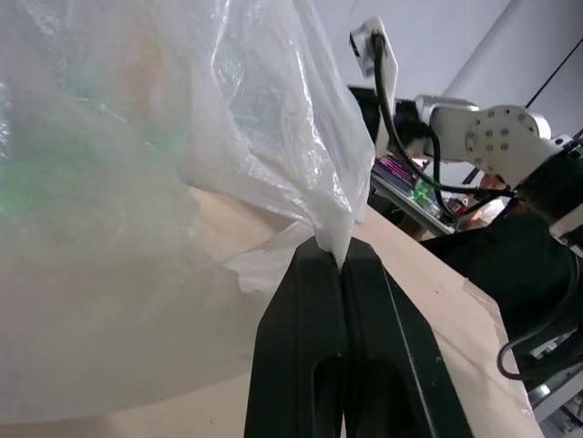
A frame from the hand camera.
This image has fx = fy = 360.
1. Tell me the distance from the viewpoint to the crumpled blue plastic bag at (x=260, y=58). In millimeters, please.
Crumpled blue plastic bag not visible.
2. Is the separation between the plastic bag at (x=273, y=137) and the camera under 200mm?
Yes.
